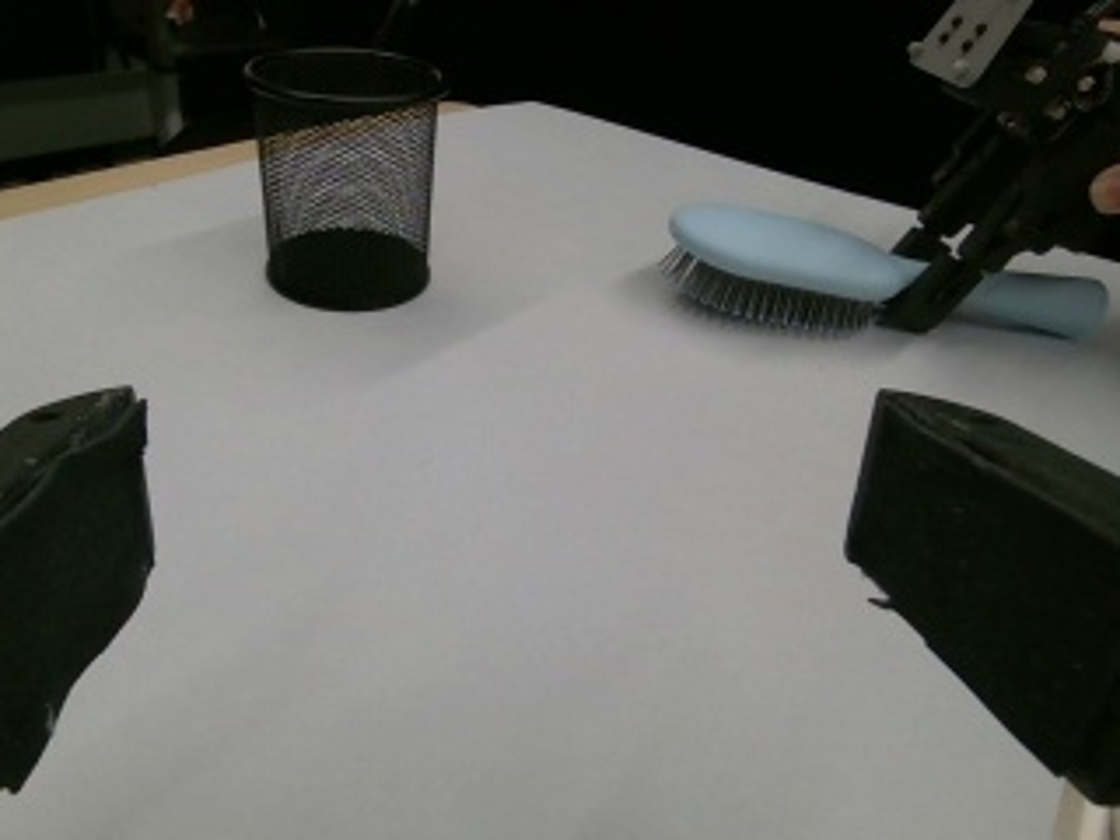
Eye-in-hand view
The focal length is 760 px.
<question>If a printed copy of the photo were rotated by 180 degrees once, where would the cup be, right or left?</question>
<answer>right</answer>
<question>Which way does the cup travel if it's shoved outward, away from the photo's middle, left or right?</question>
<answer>left</answer>
